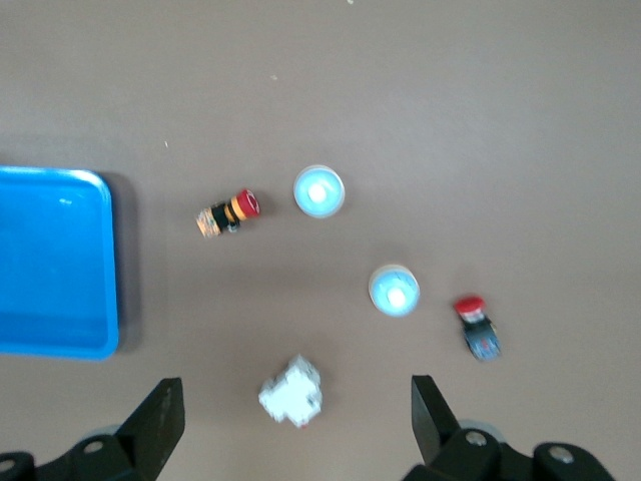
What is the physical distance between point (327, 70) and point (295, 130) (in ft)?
0.269

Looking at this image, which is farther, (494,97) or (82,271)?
(82,271)

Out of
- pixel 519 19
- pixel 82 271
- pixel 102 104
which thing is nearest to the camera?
pixel 519 19

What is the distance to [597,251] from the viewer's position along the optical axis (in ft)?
1.609

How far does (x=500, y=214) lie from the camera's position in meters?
0.492

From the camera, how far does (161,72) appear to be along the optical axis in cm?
49.3

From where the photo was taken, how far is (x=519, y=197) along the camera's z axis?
487 mm

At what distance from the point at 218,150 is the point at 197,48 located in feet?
0.420

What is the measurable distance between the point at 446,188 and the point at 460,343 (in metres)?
0.211

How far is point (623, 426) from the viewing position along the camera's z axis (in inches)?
20.82

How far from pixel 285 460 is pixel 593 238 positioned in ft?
1.735

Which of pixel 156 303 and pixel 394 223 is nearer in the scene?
pixel 394 223

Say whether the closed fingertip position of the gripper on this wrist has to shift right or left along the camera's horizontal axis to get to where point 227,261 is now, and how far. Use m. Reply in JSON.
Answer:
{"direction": "left", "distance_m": 0.119}

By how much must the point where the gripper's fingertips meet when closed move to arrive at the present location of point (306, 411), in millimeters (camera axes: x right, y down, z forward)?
(-11, 171, 363)

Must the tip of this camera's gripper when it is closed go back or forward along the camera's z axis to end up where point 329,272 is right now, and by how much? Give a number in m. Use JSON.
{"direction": "forward", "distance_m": 0.360}

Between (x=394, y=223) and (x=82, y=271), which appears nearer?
(x=394, y=223)

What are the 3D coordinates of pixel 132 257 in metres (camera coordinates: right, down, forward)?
(-0.267, 0.021, 0.541)

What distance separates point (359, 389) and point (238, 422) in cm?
18.8

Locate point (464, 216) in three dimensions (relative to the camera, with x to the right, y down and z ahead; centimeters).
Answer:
(18.1, -3.2, 49.7)

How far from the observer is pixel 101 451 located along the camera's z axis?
101 millimetres

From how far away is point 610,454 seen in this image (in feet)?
1.764

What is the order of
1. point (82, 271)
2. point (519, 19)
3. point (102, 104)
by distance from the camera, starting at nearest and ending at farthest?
point (519, 19), point (102, 104), point (82, 271)

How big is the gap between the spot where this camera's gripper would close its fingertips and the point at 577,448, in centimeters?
10.1

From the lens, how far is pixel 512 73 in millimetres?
461

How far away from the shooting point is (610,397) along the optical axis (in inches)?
20.60

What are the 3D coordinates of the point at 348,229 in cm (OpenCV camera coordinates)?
(3.3, -1.6, 51.2)

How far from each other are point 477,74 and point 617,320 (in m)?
0.367
